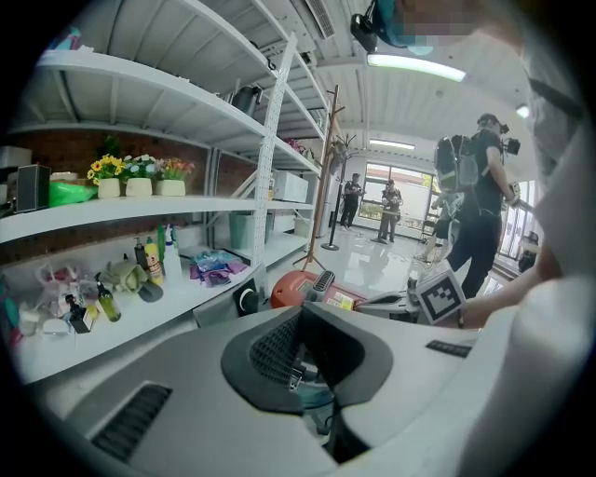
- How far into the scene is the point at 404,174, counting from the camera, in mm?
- I'd estimate 4079 millimeters.
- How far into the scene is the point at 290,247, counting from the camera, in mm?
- I'd estimate 1392 millimeters.
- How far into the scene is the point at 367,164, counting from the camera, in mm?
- I'd estimate 4459 millimeters.
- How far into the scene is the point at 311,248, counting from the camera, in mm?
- I'd estimate 1185 millimeters.
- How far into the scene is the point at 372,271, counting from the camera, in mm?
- I'd estimate 1495 millimeters.
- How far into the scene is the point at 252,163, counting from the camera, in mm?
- I'd estimate 1370 millimeters.
